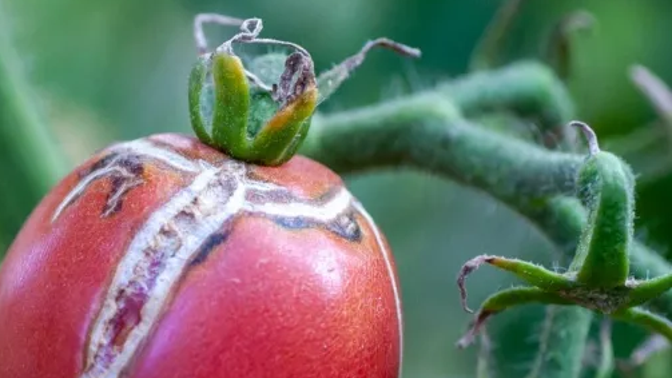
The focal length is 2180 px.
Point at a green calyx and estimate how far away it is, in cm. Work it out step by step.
Position in the image: (261, 91)
Edge pixels: (191, 104), (418, 54)
Size in pixels = sqrt((418 - 191)^2 + (104 - 54)^2) = 232 px
Physical size: about 2.8 cm
Depth = focal length * physical size / size in pixels = 2180 * 2.8 / 232 = 26.3 cm
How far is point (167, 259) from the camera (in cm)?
25.5
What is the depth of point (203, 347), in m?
0.254
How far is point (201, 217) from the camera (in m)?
0.257
